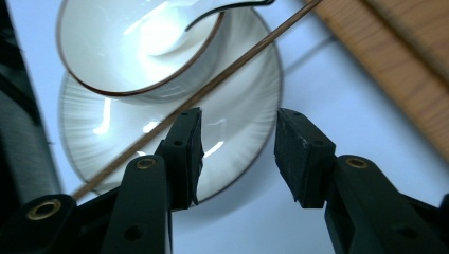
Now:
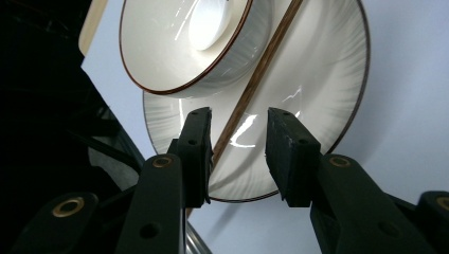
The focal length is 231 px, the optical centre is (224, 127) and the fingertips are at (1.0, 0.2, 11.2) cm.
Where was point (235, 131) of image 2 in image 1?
[148, 145]
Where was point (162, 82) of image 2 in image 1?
[103, 79]
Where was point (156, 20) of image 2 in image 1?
[104, 9]
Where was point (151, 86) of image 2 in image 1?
[91, 83]
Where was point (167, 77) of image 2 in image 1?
[109, 75]
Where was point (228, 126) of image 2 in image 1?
[144, 139]
